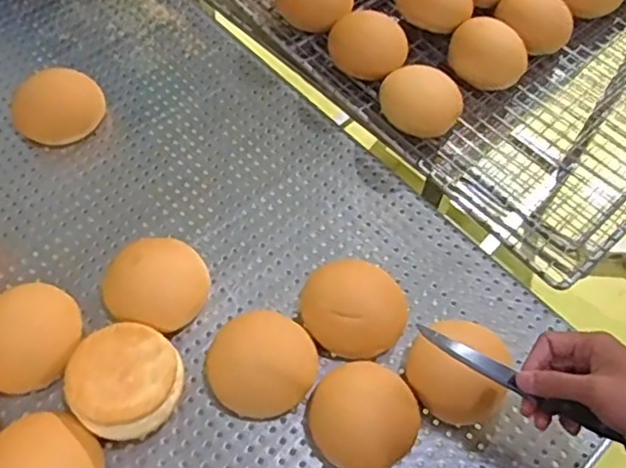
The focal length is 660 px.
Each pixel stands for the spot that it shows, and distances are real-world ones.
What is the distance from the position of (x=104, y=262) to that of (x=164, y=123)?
0.636 ft

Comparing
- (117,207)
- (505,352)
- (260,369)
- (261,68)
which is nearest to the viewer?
(260,369)

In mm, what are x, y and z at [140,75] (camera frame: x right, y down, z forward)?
(-213, -195, 818)

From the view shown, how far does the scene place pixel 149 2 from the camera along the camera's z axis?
88.4cm

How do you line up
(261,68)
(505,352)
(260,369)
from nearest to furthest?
(260,369) < (505,352) < (261,68)

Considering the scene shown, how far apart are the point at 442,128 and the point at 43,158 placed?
465 millimetres

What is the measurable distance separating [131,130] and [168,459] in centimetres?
38.2

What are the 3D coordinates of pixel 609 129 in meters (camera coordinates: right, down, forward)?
(0.363, -0.129, 0.799)

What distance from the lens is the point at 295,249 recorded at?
27.91 inches

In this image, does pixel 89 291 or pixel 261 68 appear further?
pixel 261 68

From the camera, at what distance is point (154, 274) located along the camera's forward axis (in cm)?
63.8

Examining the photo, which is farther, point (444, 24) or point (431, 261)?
point (444, 24)

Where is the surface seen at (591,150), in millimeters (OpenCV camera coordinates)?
(334, -100, 784)

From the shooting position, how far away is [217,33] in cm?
85.8

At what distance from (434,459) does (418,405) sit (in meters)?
0.048

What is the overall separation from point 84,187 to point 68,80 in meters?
0.132

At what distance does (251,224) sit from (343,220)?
3.97 inches

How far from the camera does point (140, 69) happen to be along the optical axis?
2.708 ft

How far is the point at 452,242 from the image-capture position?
2.339 ft

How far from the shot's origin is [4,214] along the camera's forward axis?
0.718 m

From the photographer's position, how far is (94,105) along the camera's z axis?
77.5cm

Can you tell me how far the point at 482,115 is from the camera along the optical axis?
79.2 centimetres

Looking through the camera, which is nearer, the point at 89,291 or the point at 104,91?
the point at 89,291
